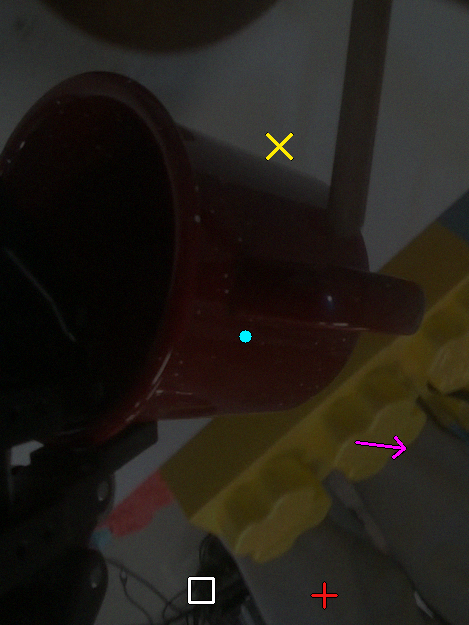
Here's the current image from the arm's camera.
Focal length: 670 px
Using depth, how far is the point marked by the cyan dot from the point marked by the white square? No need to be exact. Just about 177 centimetres.
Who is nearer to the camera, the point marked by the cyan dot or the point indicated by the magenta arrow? Looks like the point marked by the cyan dot.
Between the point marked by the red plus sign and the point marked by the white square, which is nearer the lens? The point marked by the red plus sign is in front.
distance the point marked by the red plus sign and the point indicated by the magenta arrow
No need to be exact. About 20 centimetres, straight-line.
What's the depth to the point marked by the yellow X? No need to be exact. About 35 centimetres from the camera.
